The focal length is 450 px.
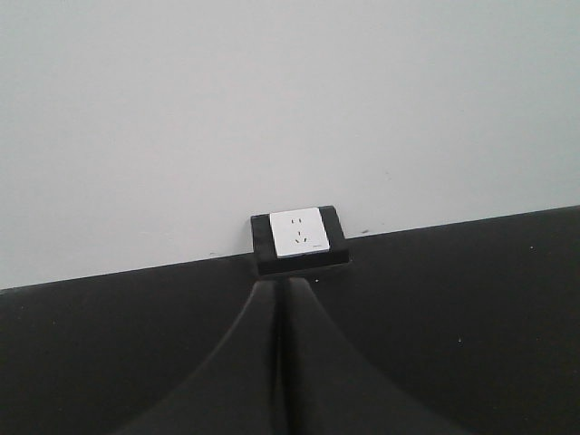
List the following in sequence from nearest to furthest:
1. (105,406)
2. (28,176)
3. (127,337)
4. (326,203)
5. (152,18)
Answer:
(105,406)
(127,337)
(152,18)
(28,176)
(326,203)

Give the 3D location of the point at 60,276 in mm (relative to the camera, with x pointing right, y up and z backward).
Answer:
(-363, -132, -746)

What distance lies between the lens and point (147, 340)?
0.57 metres

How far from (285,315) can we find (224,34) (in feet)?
2.04

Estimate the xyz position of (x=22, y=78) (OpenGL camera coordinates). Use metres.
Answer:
(-0.364, 0.169, -0.639)

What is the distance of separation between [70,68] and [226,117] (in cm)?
23.1

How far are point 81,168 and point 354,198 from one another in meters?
0.45

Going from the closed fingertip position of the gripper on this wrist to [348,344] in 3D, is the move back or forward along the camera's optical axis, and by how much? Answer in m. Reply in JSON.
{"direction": "back", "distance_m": 0.038}

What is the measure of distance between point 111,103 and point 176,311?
0.32 m

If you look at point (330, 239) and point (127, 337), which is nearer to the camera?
point (127, 337)

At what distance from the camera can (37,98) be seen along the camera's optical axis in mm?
651

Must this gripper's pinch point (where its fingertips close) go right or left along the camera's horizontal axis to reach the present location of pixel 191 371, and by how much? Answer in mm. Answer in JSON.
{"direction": "left", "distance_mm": 99}

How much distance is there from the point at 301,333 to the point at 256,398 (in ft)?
0.08

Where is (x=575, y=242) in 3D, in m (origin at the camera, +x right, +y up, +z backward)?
(0.468, -0.071, -0.708)

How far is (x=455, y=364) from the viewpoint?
47.8 centimetres

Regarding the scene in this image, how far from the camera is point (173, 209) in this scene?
739 mm

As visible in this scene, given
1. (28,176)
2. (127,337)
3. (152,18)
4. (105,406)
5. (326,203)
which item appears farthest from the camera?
(326,203)

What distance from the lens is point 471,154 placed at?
2.593 feet

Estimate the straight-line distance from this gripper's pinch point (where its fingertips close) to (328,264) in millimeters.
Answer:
598

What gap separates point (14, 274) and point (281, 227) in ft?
1.44

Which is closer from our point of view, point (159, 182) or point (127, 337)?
point (127, 337)

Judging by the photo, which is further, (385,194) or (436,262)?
(385,194)

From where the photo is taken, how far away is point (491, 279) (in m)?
0.63

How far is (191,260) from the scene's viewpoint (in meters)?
0.77

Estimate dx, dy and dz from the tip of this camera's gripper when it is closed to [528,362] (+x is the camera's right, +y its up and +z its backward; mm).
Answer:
(260, -143, -348)

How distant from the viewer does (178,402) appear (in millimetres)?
65

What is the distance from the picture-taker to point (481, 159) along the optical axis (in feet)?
2.61
